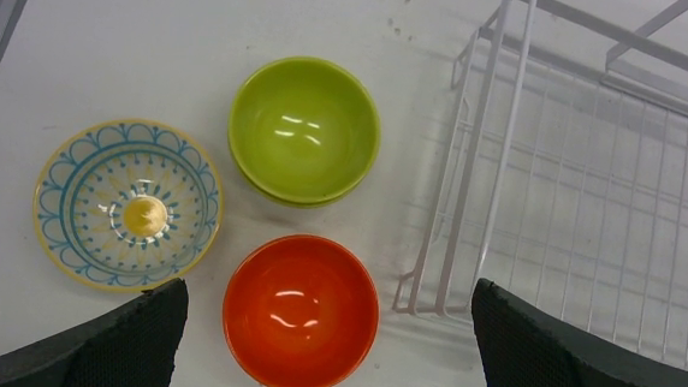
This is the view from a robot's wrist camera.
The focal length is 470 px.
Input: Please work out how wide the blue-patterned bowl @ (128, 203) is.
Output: About 11.7 centimetres, judging by the image.
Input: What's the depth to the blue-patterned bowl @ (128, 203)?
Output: Around 35.4 centimetres.
